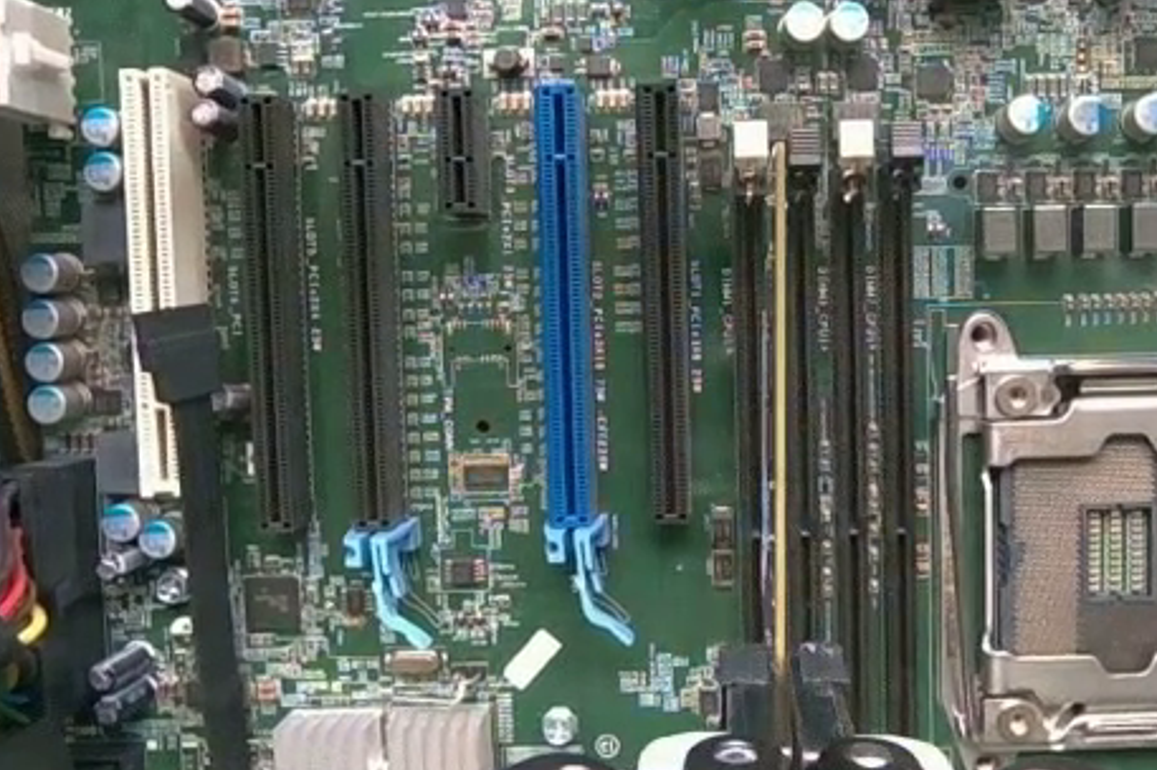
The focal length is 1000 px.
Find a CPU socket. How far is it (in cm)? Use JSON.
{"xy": [1112, 533], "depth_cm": 21.4}
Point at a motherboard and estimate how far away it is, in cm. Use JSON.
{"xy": [702, 269], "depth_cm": 21.3}
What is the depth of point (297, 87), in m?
0.21
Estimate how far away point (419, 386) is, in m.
0.21
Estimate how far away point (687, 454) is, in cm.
21.1
